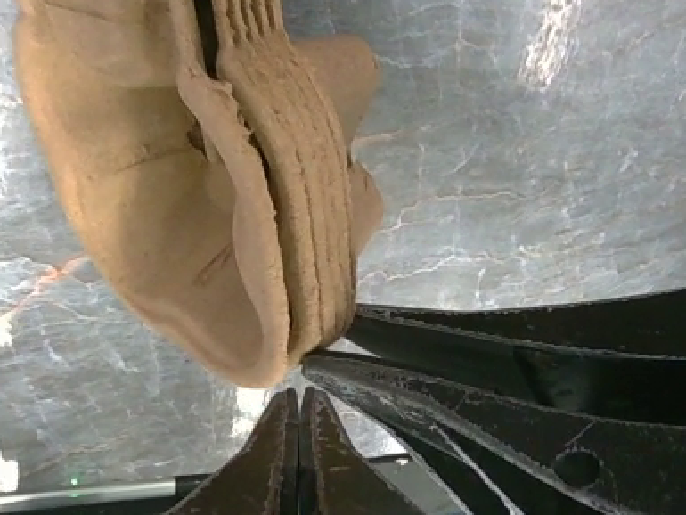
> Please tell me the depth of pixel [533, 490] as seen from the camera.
about 16.6cm
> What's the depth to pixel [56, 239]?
about 24.5cm
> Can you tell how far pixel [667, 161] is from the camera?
about 31.6cm
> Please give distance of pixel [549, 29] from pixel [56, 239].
about 19.2cm
